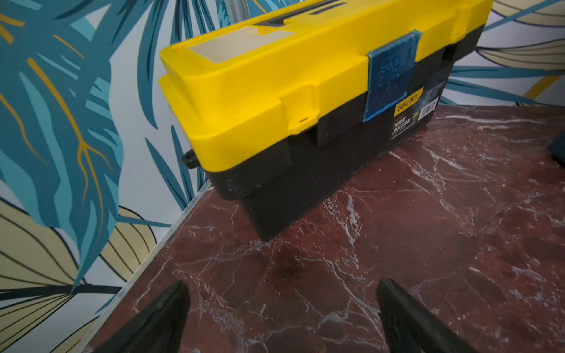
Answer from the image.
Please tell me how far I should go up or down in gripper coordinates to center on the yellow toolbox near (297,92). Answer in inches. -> up 2.9 in
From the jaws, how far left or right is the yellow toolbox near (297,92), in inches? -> right 0.4 in
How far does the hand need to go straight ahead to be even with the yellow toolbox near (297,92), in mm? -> 87 mm
